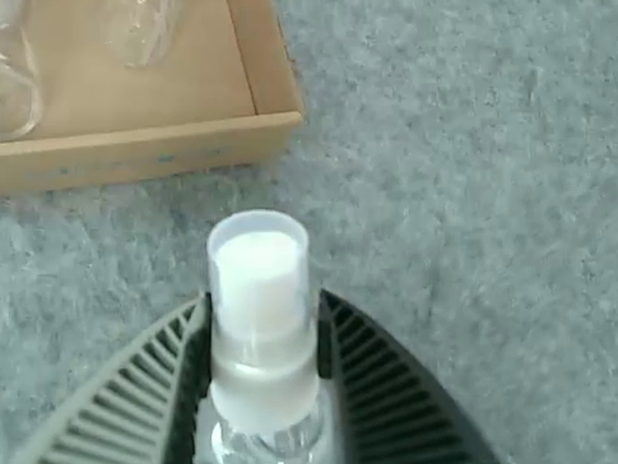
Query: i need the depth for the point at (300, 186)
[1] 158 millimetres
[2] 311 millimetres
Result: [2] 311 millimetres
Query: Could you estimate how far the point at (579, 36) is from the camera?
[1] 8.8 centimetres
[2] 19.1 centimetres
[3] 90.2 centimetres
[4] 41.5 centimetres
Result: [4] 41.5 centimetres
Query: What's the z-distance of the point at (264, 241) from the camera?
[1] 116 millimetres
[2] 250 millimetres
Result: [1] 116 millimetres
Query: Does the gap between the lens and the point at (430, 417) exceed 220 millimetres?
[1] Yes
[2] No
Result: [2] No
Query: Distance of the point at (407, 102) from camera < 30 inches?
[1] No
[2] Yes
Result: [2] Yes
